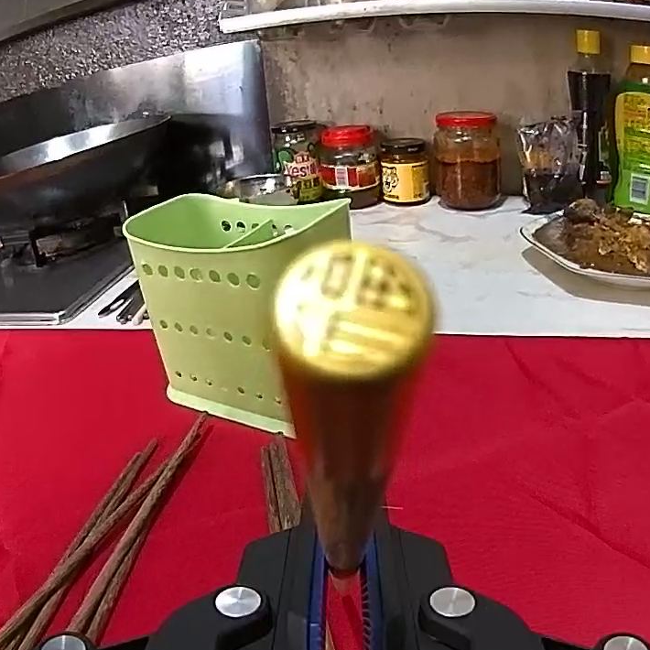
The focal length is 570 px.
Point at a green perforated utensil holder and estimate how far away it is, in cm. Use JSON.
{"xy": [233, 313], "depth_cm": 33.5}
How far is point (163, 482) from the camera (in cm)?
32.3
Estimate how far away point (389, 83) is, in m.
0.762
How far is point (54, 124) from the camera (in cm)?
88.5
